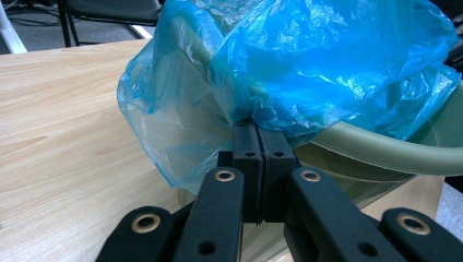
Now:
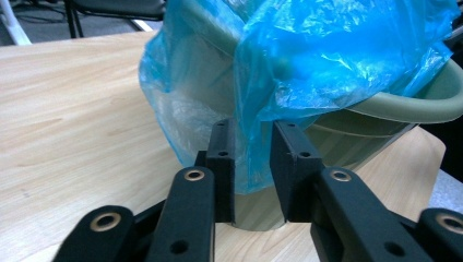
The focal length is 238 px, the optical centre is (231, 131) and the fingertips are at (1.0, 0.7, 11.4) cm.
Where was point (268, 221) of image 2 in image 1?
[269, 252]
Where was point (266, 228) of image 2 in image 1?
[266, 259]
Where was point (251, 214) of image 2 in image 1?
[251, 247]
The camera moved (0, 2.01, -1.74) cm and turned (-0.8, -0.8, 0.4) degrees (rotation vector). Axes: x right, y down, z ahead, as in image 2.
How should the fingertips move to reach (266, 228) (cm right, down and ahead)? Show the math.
In image 1: (266, 259)
Lens distortion: small
Without the rotation = (266, 259) rotated by (0.8, 0.8, -0.4) degrees = (270, 255)
Disparity in y = 255 - 228 = 27 px
Pixels from centre = 255 - 131 = 124 px
Depth = (focal length * move down - pixels from centre * move ahead) / disparity = (238 * 2.01 - 124 * (-1.74)) / 27 = (478.38 - (-215.76)) / 27 = 694.14 / 27 = 25.7 cm
Right of the camera = (x - centre x) * depth / focal length = (266 - 231) * 25.7 / 238 = 3.8 cm
Down from the camera = (y - centre y) * depth / focal length = (228 - 131) * 25.7 / 238 = 10.5 cm
Offset = (right, down, depth) - fingertips = (3.8, 10.5, 25.7) - (1.0, 0.7, 11.4) = (2.8, 9.8, 14.3) cm
Between the fingers? no
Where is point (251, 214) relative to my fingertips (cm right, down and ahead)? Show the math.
In image 1: (251, 247)
Lens distortion: small
Without the rotation = (251, 247) rotated by (0.8, 0.8, -0.4) degrees = (255, 243)
Disparity in y = 243 - 214 = 29 px
Pixels from centre = 243 - 131 = 112 px
Depth = (focal length * move down - pixels from centre * move ahead) / disparity = (238 * 2.01 - 112 * (-1.74)) / 29 = (478.38 - (-194.88)) / 29 = 673.26 / 29 = 23.2 cm
Right of the camera = (x - centre x) * depth / focal length = (251 - 231) * 23.2 / 238 = 1.9 cm
Down from the camera = (y - centre y) * depth / focal length = (214 - 131) * 23.2 / 238 = 8.1 cm
Offset = (right, down, depth) - fingertips = (1.9, 8.1, 23.2) - (1.0, 0.7, 11.4) = (0.9, 7.4, 11.8) cm
Between the fingers? no
